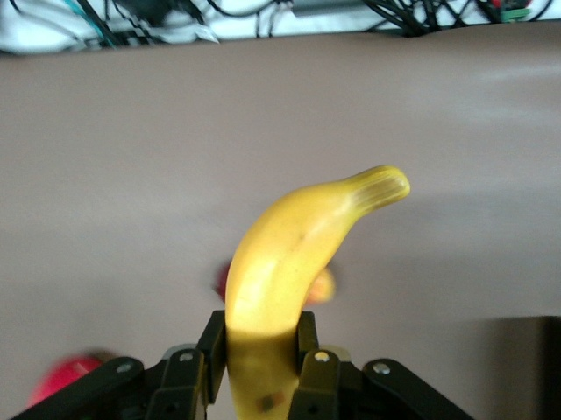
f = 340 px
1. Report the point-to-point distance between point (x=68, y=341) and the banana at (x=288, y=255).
About 39.1cm, straight-line.
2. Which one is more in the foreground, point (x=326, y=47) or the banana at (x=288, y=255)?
the banana at (x=288, y=255)
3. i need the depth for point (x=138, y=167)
It's about 40.1cm away.
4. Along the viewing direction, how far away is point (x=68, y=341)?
That's 40.1cm.
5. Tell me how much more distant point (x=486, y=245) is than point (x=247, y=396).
24.6cm, approximately.
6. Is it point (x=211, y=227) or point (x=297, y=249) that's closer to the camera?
Point (x=297, y=249), I think.
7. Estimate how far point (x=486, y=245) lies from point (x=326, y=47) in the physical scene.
Around 29.4cm, point to point.
